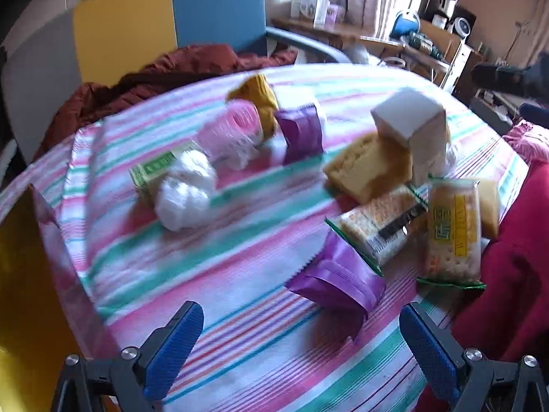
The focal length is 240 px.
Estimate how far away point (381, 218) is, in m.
0.19
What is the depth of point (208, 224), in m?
0.19
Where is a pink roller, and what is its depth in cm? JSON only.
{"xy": [235, 134], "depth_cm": 19.0}
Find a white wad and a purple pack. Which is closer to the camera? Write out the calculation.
White wad: at (185, 191), depth ≈ 16.8 cm
Purple pack: at (337, 282), depth ≈ 14.3 cm
Comparison: 14.3 < 16.8
Closer to the camera: purple pack
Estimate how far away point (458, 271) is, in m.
0.16
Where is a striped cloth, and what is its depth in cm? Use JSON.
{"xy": [233, 368], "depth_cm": 13.0}
